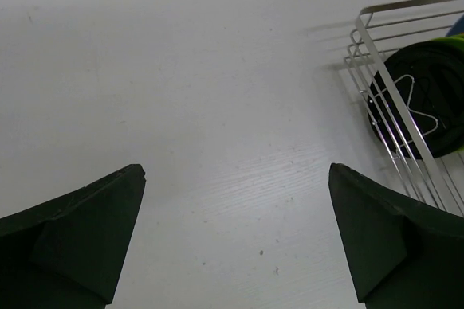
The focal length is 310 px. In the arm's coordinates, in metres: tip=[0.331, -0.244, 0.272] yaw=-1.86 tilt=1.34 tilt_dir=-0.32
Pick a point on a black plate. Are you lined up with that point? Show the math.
Black plate: at (448, 88)
Where the gripper would land if lowered vertically: (217, 240)
Gap right in the image: about 0.267 m
Gap up in the image: about 0.160 m
Image right, in the arm's axes = (cos(yaw), sin(yaw)) = (cos(-1.86), sin(-1.86)) = (-0.285, -0.958)
Image up, in the arm's axes = (-sin(yaw), cos(yaw)) = (0.958, -0.285)
Move = gap right * image right + gap up * image up = 0.267 * (-0.285, -0.958) + 0.160 * (0.958, -0.285) = (0.077, -0.301) m
Goal = tip + move = (0.331, -0.244) + (0.077, -0.301) = (0.408, -0.545) m
Length of the move = sqrt(0.077^2 + (-0.301)^2) = 0.311 m
Lined up (within 0.02 m)? 0.311 >= 0.02, so no
